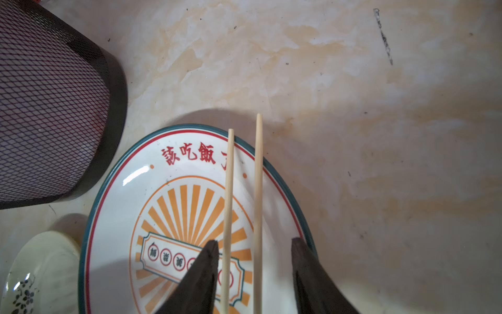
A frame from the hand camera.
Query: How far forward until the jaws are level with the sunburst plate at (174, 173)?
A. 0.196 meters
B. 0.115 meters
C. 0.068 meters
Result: C
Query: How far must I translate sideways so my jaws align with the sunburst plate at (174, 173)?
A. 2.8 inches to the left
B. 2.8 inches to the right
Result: A
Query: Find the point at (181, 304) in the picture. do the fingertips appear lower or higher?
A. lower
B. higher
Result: B
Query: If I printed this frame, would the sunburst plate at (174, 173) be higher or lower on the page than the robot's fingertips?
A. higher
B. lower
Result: A
